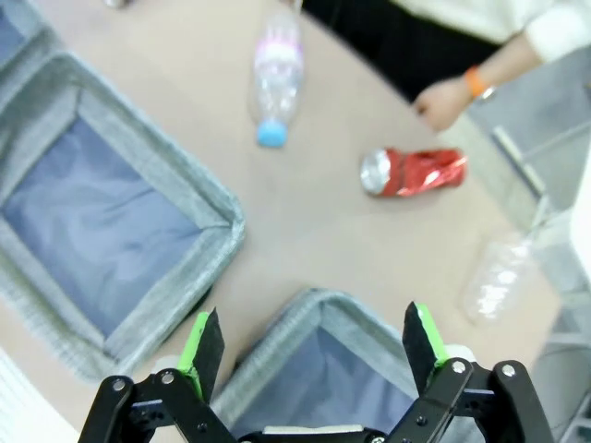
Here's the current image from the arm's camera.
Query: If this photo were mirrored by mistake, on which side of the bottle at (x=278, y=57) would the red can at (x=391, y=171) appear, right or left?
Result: Left.
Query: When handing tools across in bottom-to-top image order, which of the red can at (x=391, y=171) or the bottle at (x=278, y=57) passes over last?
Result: The bottle.
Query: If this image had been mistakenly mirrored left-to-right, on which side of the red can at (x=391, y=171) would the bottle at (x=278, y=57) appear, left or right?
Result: Right.
